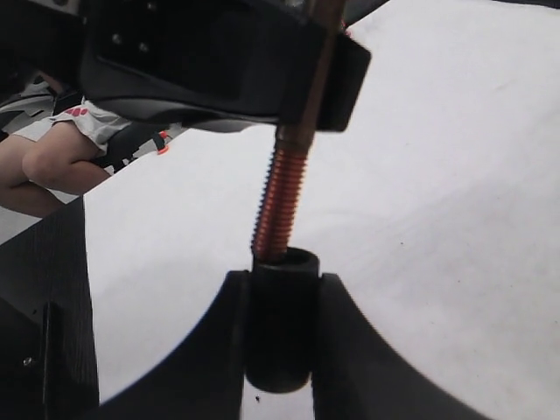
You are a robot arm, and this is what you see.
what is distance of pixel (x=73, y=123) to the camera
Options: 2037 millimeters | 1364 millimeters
1364 millimeters

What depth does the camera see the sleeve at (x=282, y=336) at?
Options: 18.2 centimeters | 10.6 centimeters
10.6 centimeters

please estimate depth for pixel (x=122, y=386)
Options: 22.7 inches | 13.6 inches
13.6 inches

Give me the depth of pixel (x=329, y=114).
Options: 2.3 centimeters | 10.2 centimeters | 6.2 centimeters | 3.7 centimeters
10.2 centimeters

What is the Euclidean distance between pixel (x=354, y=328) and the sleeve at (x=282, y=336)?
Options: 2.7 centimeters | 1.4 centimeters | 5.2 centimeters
2.7 centimeters

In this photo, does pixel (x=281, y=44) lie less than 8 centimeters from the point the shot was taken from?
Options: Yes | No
No

